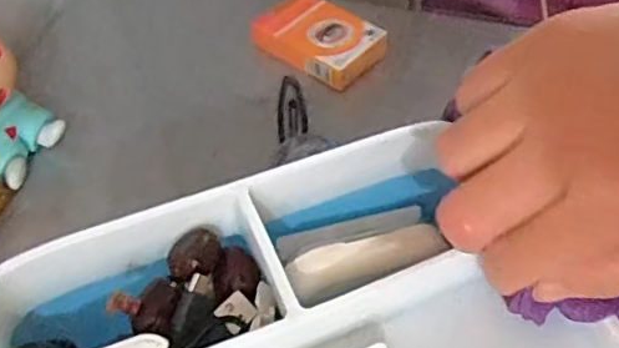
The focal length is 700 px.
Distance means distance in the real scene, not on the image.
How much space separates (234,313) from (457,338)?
0.08 metres

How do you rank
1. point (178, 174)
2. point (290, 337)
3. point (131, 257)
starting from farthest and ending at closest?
point (178, 174) > point (131, 257) > point (290, 337)

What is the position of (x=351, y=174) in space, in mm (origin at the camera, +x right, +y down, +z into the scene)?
(18, 0, 291)

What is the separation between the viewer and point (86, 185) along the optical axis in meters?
0.48

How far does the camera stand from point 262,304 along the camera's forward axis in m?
0.25

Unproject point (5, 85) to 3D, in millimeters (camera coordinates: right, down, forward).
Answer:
(-178, -52, 429)

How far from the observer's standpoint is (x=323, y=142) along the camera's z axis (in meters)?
0.39

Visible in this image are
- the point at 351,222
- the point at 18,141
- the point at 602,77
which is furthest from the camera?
the point at 18,141

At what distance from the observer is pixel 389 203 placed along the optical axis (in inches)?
12.59

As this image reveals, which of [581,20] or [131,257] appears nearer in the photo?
[581,20]

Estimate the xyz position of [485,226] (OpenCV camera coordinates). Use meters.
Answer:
(0.055, 0.016, 0.215)

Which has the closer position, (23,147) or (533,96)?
(533,96)

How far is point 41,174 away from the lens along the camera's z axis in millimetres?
471

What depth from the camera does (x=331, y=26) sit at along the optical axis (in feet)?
1.68

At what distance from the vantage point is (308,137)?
399 millimetres

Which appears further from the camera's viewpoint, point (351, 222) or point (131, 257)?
point (351, 222)

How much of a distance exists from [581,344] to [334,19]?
1.098 feet

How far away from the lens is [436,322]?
0.26m

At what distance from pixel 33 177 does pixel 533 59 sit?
0.35 meters

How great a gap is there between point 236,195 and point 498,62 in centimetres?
11.0

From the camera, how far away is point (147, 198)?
496mm

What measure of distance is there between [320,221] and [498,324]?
94 millimetres

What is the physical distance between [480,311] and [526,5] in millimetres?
379
